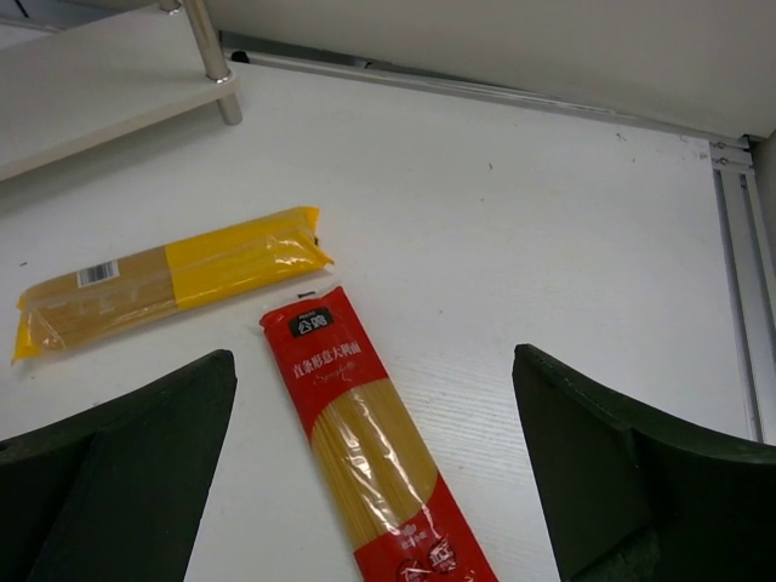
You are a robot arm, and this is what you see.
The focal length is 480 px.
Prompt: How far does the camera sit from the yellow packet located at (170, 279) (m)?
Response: 0.452 m.

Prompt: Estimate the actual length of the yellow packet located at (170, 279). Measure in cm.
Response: 28.1 cm.

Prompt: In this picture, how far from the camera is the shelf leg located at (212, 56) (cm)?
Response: 52.1 cm.

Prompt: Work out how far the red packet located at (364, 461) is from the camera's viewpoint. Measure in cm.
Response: 37.1 cm.

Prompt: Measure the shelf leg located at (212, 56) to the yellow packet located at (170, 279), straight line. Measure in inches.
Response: 10.1 in.

